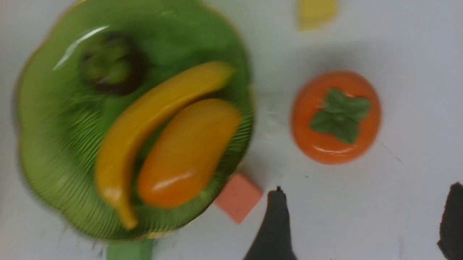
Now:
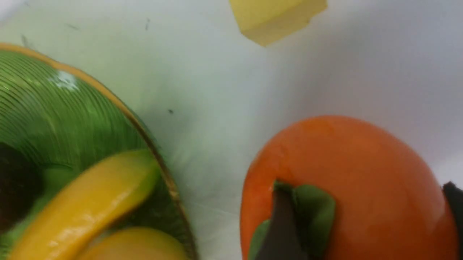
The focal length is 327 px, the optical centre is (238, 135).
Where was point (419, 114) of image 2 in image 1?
[370, 79]
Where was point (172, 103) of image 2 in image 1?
[259, 50]
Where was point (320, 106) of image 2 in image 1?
[331, 68]
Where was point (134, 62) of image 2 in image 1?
[244, 25]
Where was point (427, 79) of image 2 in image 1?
[376, 66]
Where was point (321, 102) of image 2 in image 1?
[332, 66]
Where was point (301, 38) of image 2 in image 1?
[331, 37]
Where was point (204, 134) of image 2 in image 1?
[272, 68]
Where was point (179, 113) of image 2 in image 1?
[261, 56]
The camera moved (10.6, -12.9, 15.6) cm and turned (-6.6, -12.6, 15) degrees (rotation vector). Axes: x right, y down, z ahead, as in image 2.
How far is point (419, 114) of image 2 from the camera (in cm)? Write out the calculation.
Match in image 1: (370, 79)
Lens distortion: small
With the camera's turn undone = (370, 79) rotated by (6.6, 12.6, -15) degrees = (441, -18)
Shift in y = -18 − 114 = -132 px
Pixels from centre = -18 − 135 = -153 px
Depth = (focal length × move down − pixels from centre × move ahead) ÷ shift = (327 × (-12.9) − (-153) × 15.6) ÷ (-132) = (-4218.3 − (-2386.8)) ÷ (-132) = -1831.5 ÷ (-132) = 13.9 cm
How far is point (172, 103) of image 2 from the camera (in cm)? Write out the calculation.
Match in image 1: (259, 50)
Lens distortion: small
With the camera's turn undone = (259, 50) rotated by (6.6, 12.6, -15) degrees = (305, -7)
Shift in x = 305 − 172 = 133 px
Pixels from centre = 305 − 238 = 67 px
Depth = (focal length × move right − pixels from centre × move ahead) ÷ shift = (327 × 10.6 − 67 × 15.6) ÷ 133 = (3466.2 − 1045.2) ÷ 133 = 2421 ÷ 133 = 18.2 cm
